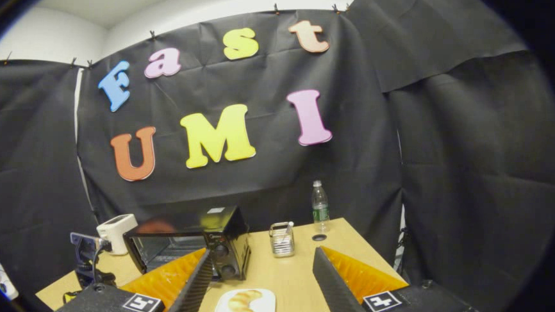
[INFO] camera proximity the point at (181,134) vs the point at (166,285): the point at (166,285)
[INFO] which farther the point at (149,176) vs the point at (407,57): the point at (149,176)
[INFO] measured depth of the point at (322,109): 954 millimetres
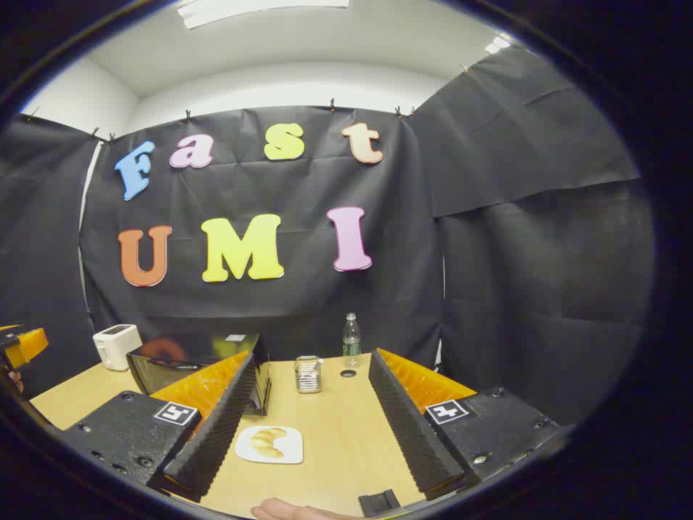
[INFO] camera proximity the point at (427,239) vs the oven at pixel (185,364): the oven at pixel (185,364)
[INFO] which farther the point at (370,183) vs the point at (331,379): the point at (370,183)
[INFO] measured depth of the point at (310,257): 936 millimetres
